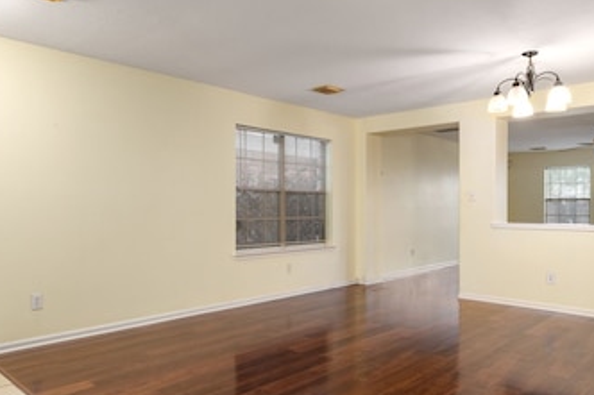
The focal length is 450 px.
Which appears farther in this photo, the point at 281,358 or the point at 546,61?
the point at 546,61

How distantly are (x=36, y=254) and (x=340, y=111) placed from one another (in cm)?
426

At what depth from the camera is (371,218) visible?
6893 mm

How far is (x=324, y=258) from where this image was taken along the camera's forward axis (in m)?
6.35

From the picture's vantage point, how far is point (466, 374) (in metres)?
3.20

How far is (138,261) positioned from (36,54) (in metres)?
2.03

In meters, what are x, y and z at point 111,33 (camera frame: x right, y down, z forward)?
(-1.44, -1.26, 3.37)

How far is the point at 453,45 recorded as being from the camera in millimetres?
3792

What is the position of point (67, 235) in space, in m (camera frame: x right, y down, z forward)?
(-2.02, 0.33, 3.77)

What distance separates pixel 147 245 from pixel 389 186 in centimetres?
421

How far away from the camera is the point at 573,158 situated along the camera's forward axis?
10702 millimetres

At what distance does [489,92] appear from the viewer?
530cm

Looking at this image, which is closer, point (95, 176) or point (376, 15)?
point (376, 15)

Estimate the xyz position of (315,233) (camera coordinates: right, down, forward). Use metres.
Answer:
(0.22, 0.51, 6.42)

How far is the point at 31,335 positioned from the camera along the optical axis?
354 cm

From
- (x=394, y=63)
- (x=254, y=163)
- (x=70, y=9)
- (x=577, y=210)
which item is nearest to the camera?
(x=70, y=9)

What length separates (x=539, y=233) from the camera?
212 inches

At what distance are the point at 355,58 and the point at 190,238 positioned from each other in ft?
7.95

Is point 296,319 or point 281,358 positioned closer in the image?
point 281,358

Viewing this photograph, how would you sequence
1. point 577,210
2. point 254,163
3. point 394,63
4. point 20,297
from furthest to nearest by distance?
point 577,210
point 254,163
point 394,63
point 20,297

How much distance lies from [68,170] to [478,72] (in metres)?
3.93

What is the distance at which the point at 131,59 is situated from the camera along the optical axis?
13.1 ft

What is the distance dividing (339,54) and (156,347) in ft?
9.58
